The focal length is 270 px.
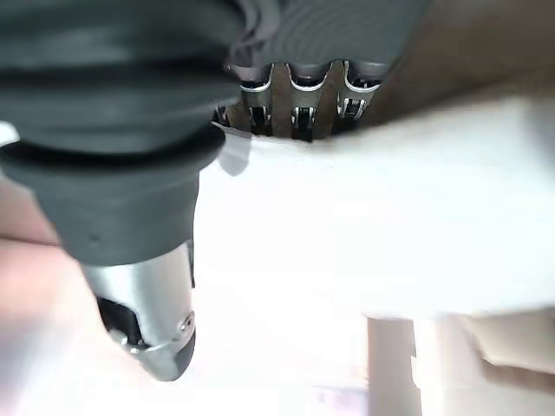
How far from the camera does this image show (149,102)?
0.116m

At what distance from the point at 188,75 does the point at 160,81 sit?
1.3cm

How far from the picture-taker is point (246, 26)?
5.25 inches

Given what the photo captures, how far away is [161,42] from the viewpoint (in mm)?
106

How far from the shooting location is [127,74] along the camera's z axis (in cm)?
10.6

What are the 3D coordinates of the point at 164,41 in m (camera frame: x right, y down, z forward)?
(-0.038, -0.070, 0.106)

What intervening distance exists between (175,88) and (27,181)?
0.293 feet

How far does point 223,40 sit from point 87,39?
0.054 meters

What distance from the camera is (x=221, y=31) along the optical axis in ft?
0.395

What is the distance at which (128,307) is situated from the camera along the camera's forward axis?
198 millimetres

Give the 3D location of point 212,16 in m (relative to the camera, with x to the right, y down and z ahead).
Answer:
(-0.022, -0.086, 0.115)

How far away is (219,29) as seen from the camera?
11.9 cm

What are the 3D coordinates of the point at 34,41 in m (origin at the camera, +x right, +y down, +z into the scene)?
(-0.085, -0.067, 0.101)

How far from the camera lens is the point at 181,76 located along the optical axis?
0.117 metres

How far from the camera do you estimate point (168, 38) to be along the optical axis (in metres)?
0.106

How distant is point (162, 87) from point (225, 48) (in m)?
0.038

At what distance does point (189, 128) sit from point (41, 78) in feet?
0.200
